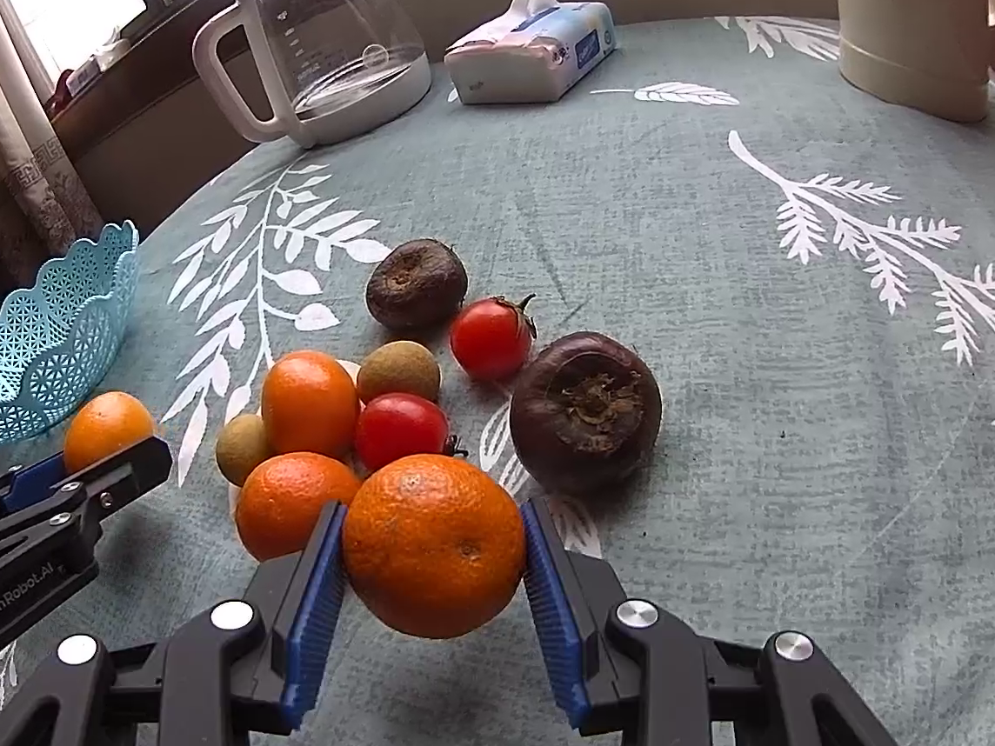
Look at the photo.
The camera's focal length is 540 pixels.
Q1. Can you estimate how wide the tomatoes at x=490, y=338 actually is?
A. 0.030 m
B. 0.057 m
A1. A.

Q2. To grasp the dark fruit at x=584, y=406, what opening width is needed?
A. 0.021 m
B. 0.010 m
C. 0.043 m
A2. C.

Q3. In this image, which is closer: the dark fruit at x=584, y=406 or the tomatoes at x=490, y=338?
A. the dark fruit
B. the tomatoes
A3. A.

